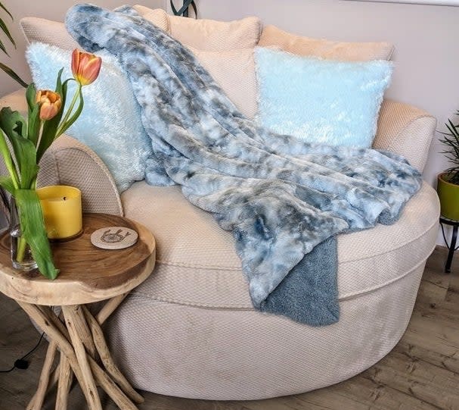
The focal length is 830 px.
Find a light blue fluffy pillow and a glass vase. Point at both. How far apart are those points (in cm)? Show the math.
Light blue fluffy pillow: pixel (100, 112), depth ≈ 257.4 cm
Glass vase: pixel (19, 242), depth ≈ 211.1 cm
Offset in the image plane ≈ 40.6 cm
Depth offset = 257.4 - 211.1 = 46.3 cm
Distance = √(offset in the image plane² + depth offset²) = √(40.6² + 46.3²) = 61.6 cm
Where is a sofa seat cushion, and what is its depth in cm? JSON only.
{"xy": [218, 263], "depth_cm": 236.7}
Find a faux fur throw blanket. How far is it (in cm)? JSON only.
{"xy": [250, 168], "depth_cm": 274.6}
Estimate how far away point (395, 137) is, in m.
3.006
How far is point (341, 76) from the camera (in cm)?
297.0
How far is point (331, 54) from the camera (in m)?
3.191
